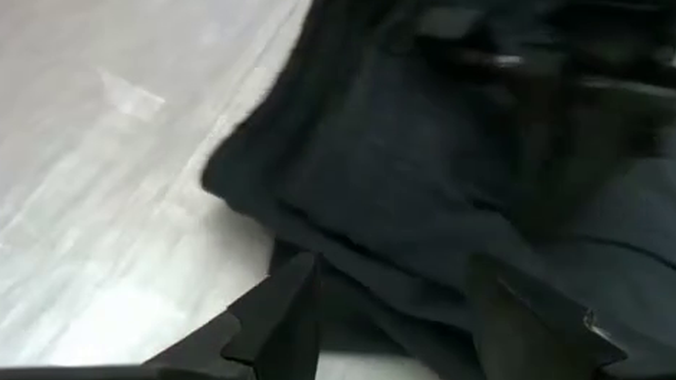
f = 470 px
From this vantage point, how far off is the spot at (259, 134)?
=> I'd say 24.0 centimetres.
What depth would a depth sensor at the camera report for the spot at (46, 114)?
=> Its depth is about 24.3 centimetres.
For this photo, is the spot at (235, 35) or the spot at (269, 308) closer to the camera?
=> the spot at (269, 308)
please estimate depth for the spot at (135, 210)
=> I'd say 23.7 centimetres.
